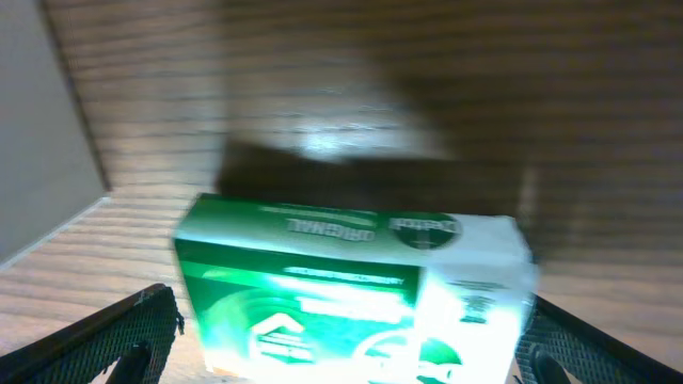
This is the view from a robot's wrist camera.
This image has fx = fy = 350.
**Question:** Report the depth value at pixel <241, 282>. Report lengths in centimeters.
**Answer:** 8.3 cm

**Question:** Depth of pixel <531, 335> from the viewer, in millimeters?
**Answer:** 84 mm

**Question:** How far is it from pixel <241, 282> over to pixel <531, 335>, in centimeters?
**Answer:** 7.2 cm

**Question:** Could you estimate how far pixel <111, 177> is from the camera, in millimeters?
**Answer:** 111 mm

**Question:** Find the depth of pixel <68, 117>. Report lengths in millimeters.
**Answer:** 98 mm

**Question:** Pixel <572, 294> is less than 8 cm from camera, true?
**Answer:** nope

